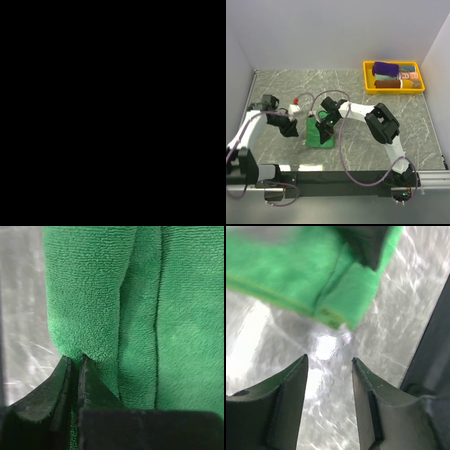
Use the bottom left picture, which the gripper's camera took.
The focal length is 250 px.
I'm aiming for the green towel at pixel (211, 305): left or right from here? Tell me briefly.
From what I can see, right.
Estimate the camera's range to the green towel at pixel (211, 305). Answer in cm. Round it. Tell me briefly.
I'd say 12 centimetres.
